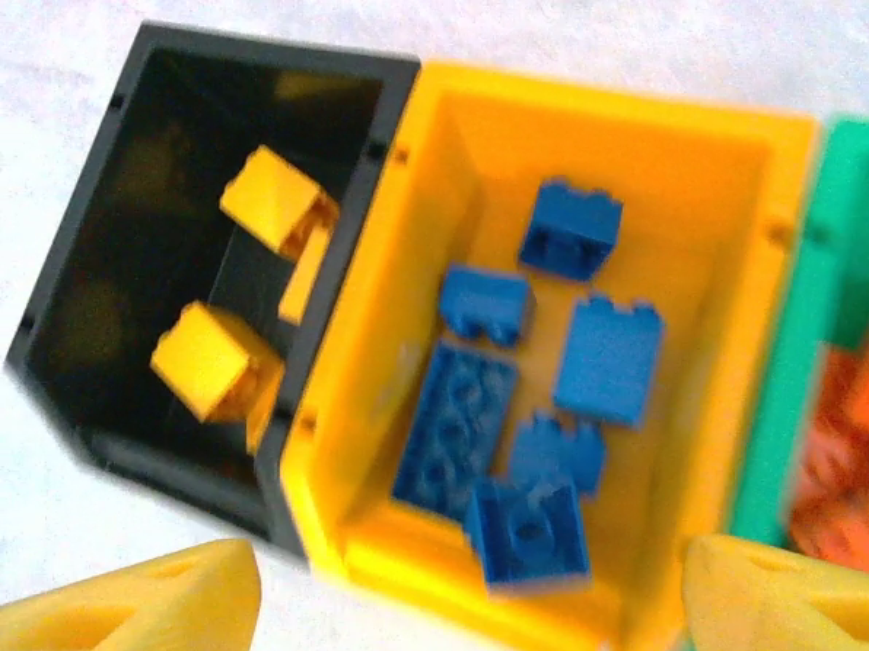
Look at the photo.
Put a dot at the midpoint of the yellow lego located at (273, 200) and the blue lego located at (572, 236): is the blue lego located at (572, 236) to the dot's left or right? right
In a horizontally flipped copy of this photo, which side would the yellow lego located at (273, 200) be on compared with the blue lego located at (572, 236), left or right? right
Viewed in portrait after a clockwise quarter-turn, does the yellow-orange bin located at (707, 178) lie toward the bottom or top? bottom
